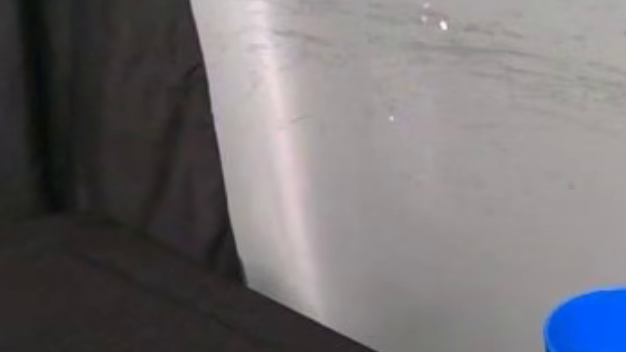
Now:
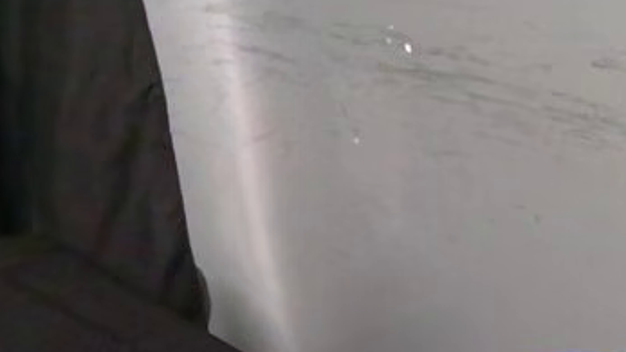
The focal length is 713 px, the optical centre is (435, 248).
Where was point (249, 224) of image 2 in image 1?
[284, 205]
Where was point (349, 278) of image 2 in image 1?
[383, 254]
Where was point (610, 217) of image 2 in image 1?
out of view
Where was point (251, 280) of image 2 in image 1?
[285, 261]
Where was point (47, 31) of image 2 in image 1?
[96, 16]
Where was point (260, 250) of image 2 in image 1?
[294, 230]
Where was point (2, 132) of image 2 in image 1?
[54, 114]
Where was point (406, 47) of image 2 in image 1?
[442, 25]
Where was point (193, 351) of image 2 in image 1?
[250, 310]
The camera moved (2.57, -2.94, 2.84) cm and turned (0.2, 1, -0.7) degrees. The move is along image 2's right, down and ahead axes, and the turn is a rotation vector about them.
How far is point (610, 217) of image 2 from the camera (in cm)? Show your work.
Same point in image 1: out of view, so can't triangulate
Depth ≈ 61.5 cm
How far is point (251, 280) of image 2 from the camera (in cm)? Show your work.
Same point in image 1: (285, 261)
Lens distortion: small
Without the rotation = (285, 261) rotated by (-0.2, -1, 0.7) degrees = (272, 262)
Shift in x = 272 - 251 = 21 px
Pixels from centre = 272 - 435 = -163 px
Depth = (focal length · move right - pixels from centre · move ahead) / shift = (713 · 2.57 - (-163) · 2.84) / 21 = (1832.41 - (-462.92)) / 21 = 2295.33 / 21 = 109.3 cm
